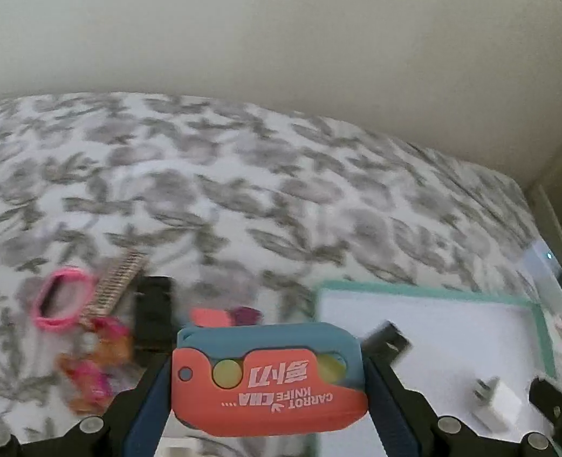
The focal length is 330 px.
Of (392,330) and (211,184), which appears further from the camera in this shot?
(211,184)

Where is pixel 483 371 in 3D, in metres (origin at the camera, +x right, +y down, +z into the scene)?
(0.212, 0.138, 0.272)

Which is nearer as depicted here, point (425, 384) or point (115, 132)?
point (425, 384)

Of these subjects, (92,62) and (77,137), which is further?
(92,62)

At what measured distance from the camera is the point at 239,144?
39.8 cm

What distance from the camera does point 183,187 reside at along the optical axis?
340 mm

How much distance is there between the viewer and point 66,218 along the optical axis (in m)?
0.294

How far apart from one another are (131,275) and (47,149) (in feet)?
0.830

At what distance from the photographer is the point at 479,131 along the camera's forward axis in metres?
0.492

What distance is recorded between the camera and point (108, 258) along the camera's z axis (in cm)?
27.8

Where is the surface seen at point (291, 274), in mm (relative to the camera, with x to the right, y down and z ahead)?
(10, 42, 301)

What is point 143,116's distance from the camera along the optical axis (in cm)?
41.1

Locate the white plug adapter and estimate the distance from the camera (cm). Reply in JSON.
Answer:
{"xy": [498, 397], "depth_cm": 22.8}

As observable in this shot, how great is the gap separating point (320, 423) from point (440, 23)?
1.649ft

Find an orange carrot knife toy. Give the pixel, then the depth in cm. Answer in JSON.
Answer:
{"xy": [268, 389], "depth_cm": 10.2}

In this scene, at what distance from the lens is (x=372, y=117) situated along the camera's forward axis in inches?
19.65

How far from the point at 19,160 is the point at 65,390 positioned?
31.6cm

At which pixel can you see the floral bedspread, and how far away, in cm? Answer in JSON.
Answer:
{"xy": [160, 184], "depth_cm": 33.8}

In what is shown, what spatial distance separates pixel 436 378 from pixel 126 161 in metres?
0.402

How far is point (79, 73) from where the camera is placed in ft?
1.420
